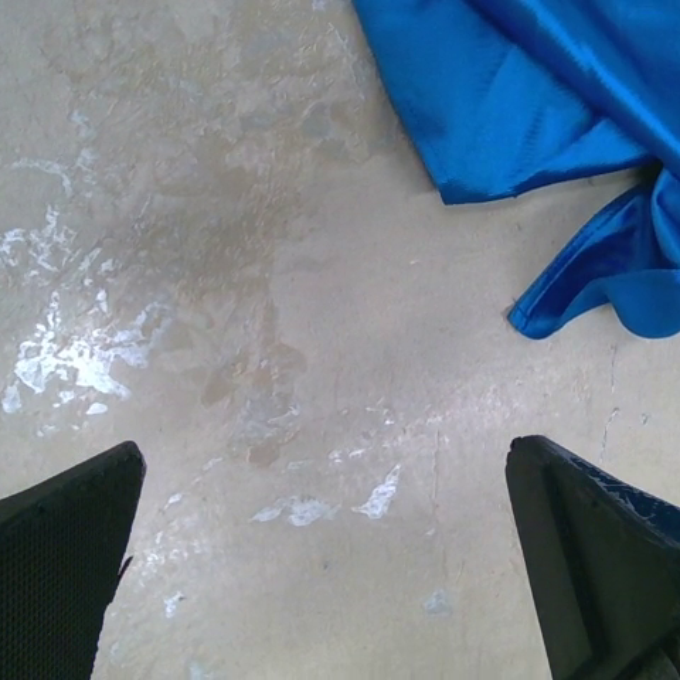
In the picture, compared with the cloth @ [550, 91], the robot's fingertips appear lower.
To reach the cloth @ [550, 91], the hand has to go right.
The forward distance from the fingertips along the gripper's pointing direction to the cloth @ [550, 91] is 18 cm.
